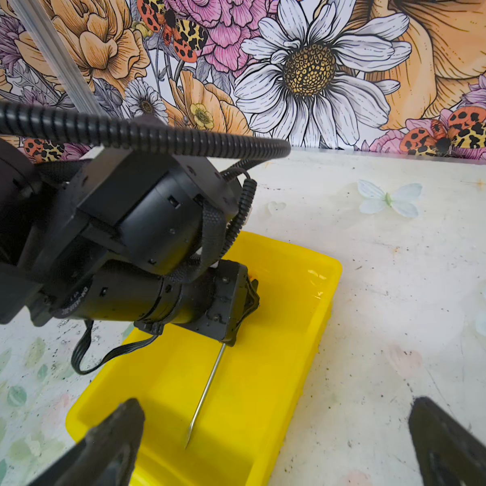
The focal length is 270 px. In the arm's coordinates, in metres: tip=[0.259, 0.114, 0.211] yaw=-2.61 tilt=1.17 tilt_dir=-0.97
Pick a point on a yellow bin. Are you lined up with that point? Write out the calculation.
Yellow bin: pixel (239, 431)
Spot straight below the gripper: (309, 466)
Gap right in the image ≈ -0.067 m
Gap up in the image ≈ 0.028 m
Image right, in the arm's axes = (cos(yaw), sin(yaw)) = (cos(-2.61), sin(-2.61)) = (-0.862, -0.507)
Image up, in the arm's axes = (-sin(yaw), cos(yaw)) = (0.507, -0.862)
Move = gap right × image right + gap up × image up = -0.067 × (-0.862, -0.507) + 0.028 × (0.507, -0.862) = (0.072, 0.010) m
Target = tip + move = (0.259, 0.114) + (0.072, 0.010) = (0.331, 0.124) m
Distance to move = √(0.072² + 0.010²) = 0.073 m
Lined up (within 0.02 m)? 0.073 ≥ 0.02, so no
